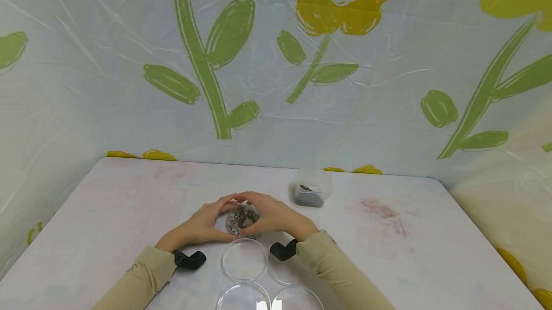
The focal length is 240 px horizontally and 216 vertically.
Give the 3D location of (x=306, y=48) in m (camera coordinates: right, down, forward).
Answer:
(0.057, -0.221, 0.457)

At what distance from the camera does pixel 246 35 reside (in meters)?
0.439

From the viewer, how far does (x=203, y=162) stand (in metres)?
0.679

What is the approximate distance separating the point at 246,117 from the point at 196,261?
1.155ft

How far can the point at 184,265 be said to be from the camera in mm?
415

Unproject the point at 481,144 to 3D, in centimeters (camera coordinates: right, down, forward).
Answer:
(52.7, -2.9, 63.7)

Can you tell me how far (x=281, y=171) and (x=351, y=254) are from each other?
296 millimetres

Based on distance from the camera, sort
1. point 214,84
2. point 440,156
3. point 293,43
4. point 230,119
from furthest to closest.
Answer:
point 440,156, point 230,119, point 214,84, point 293,43

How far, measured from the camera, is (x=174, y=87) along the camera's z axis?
500mm

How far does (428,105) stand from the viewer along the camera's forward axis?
0.574m

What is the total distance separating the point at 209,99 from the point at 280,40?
0.204m

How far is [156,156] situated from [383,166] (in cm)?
66.5

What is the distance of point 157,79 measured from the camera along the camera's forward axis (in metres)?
0.477

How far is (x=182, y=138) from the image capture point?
2.009 ft

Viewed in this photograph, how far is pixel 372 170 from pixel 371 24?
44.4 centimetres

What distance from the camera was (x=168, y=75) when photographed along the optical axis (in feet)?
1.566

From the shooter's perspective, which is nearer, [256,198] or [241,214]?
[256,198]

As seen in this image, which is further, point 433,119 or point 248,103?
point 433,119

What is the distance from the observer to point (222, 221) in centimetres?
52.2

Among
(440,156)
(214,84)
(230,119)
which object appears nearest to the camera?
(214,84)

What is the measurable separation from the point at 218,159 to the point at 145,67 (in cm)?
30.8

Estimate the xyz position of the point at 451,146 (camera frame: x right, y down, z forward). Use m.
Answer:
(0.465, -0.025, 0.654)

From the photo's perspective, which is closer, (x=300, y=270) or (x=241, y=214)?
(x=300, y=270)
